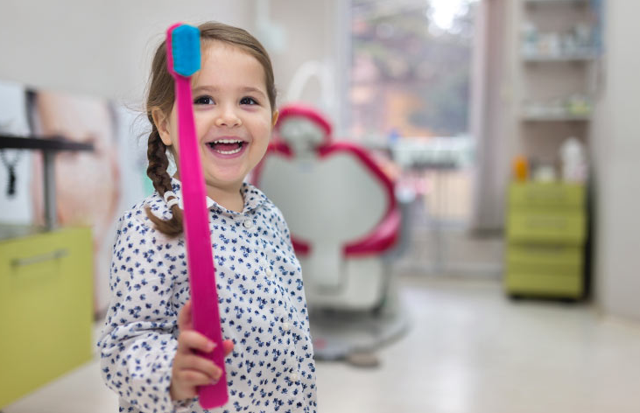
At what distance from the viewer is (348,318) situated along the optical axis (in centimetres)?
310

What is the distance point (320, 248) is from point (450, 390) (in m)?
0.80

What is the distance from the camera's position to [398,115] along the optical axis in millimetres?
4864

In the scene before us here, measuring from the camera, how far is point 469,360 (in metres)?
2.54

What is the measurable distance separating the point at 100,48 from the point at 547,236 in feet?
9.04

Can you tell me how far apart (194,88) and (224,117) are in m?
0.05

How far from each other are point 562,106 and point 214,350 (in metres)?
3.77

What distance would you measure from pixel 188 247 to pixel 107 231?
96.1 inches

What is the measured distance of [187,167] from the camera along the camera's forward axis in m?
0.57

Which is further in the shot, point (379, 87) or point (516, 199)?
point (379, 87)

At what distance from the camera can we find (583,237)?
3.47 meters

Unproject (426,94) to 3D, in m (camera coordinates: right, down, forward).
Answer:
(0.89, -0.94, 4.79)

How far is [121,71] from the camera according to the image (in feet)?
9.70

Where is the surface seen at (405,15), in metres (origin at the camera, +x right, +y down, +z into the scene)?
(0.72, -1.60, 4.79)

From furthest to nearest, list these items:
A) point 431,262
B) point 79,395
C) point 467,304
point 431,262, point 467,304, point 79,395

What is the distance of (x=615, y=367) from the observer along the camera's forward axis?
2.46m

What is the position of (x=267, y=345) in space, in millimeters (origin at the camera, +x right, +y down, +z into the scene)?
(-73, 193, 797)

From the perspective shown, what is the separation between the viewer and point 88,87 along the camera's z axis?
8.89 feet

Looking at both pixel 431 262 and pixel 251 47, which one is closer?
pixel 251 47

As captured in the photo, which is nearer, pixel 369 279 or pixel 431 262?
pixel 369 279

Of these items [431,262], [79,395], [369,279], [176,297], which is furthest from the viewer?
[431,262]

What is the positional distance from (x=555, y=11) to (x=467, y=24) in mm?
848

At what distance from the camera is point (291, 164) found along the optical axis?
8.21 feet
